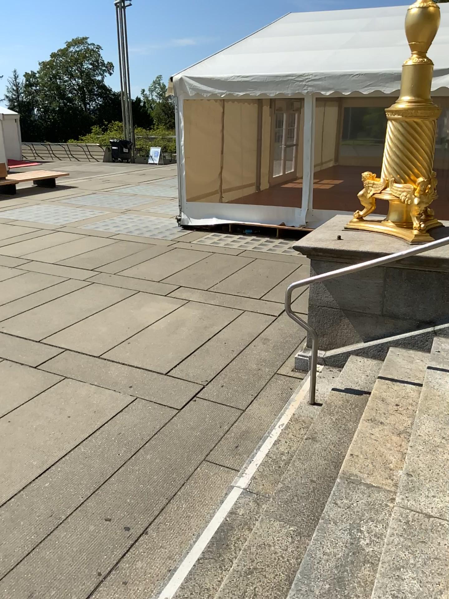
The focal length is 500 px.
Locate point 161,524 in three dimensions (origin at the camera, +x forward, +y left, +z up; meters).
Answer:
(2.72, 0.34, -1.26)

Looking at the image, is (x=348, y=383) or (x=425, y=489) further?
(x=348, y=383)

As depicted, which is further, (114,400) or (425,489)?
(114,400)

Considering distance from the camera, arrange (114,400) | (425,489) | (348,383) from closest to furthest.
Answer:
(425,489) → (348,383) → (114,400)

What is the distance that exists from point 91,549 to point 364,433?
5.32 feet

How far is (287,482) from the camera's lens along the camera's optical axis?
2.72 meters

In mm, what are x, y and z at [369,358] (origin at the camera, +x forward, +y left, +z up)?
(3988, -1171, -522)

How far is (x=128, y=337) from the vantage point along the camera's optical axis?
491cm

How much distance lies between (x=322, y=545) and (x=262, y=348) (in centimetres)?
272

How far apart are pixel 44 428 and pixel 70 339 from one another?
144 centimetres

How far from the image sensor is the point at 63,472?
3115 mm

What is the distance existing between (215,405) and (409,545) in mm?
2088

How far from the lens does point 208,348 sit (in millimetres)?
4719

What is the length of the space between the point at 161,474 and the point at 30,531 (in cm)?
79

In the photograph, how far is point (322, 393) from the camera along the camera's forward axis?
3.72 metres

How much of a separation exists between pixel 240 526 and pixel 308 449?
0.63m

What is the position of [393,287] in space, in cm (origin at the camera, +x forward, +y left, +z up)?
(387, -132, 4)

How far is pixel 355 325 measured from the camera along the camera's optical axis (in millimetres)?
4094

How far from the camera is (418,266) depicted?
373 cm

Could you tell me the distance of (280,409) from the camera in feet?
12.3

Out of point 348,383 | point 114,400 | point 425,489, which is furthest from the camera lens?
point 114,400

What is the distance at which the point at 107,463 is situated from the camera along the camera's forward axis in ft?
10.5
